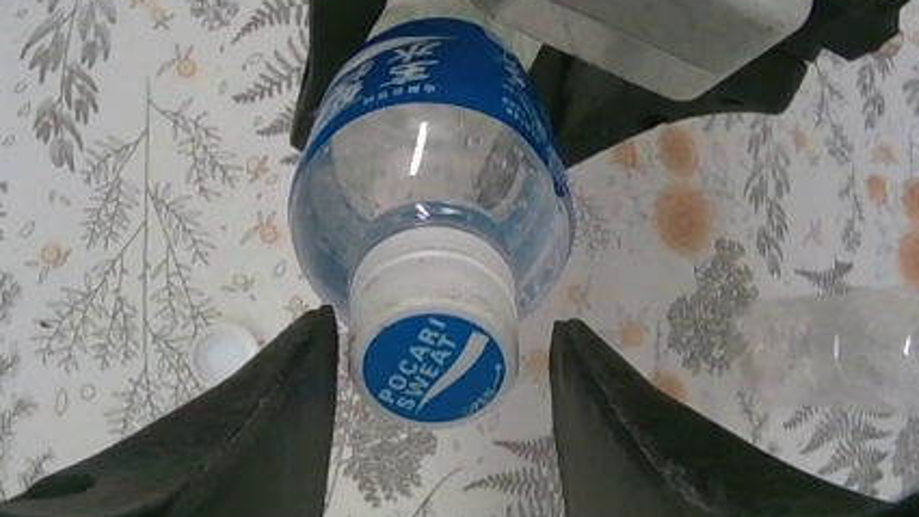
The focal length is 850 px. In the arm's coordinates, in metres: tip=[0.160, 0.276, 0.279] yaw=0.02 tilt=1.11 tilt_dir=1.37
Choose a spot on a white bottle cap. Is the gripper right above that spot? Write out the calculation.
White bottle cap: pixel (433, 295)
Going straight down, the gripper lands at: (444, 337)
Offset right in the picture: about -0.006 m
Offset up in the picture: about 0.006 m
Picture right, in the arm's axes = (cos(yaw), sin(yaw)) = (cos(0.02), sin(0.02)) = (1.000, 0.020)
Picture up, in the arm's axes = (-sin(yaw), cos(yaw)) = (-0.020, 1.000)
Move = offset right * picture right + offset up * picture up = -0.006 * (1.000, 0.020) + 0.006 * (-0.020, 1.000) = (-0.006, 0.006) m
New position = tip + move = (0.160, 0.276) + (-0.006, 0.006) = (0.154, 0.282) m
Distance to move = sqrt((-0.006)^2 + 0.006^2) = 0.008 m
Lined up (within 0.02 m)? 0.008 < 0.02, so yes
